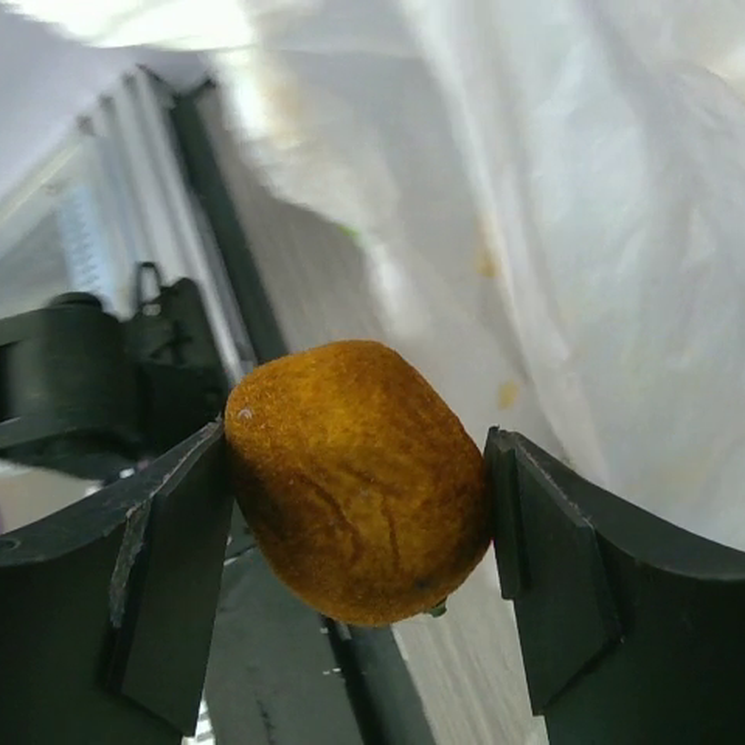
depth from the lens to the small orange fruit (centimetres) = 12.2
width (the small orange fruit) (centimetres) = 5.4
